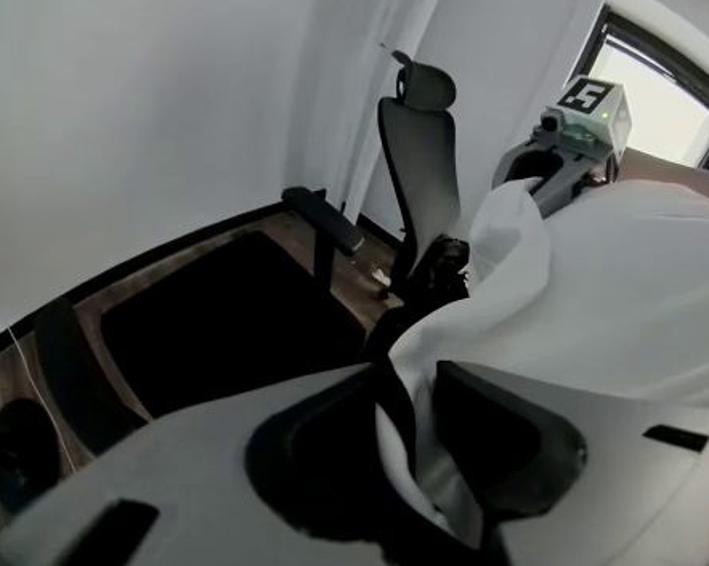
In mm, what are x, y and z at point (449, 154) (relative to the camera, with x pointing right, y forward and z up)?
(363, 814, 506)

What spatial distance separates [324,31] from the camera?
34.72 inches

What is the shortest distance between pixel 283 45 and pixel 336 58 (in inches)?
14.06

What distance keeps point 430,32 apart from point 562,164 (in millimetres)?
1204

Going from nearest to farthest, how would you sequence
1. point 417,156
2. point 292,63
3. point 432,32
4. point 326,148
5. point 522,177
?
1. point 522,177
2. point 417,156
3. point 432,32
4. point 292,63
5. point 326,148

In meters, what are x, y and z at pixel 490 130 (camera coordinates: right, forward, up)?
(0.600, 0.851, 0.696)

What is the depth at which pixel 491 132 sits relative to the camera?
0.85 m

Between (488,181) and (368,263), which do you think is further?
(368,263)

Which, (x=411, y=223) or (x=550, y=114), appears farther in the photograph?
(x=411, y=223)

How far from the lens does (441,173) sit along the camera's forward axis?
787mm

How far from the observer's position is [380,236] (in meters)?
1.74

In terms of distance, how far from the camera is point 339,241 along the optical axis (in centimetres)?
55.8

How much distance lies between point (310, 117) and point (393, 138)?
1.00m

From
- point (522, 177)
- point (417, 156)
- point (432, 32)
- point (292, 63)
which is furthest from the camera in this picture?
point (292, 63)

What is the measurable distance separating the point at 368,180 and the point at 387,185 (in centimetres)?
20.3

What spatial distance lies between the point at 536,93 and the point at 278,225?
162.3 cm

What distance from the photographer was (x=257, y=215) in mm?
1518

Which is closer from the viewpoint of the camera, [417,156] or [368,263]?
[417,156]

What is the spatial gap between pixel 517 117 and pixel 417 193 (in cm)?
67.5

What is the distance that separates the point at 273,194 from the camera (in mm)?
1502

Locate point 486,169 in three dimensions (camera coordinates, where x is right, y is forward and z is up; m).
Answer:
(0.624, 0.960, 0.545)

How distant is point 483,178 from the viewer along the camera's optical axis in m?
0.99

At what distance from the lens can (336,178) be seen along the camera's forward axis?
4.631 ft
